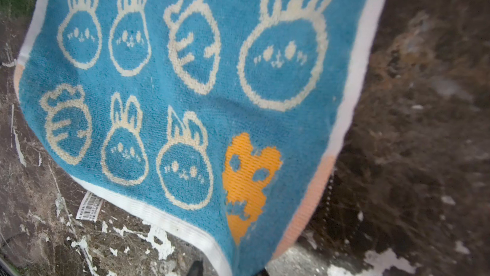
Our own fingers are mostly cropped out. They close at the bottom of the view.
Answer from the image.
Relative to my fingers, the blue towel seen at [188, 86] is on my left.
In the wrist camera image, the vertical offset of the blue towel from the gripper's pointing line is 6.7 cm up.
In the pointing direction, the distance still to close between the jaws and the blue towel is 7.5 cm.
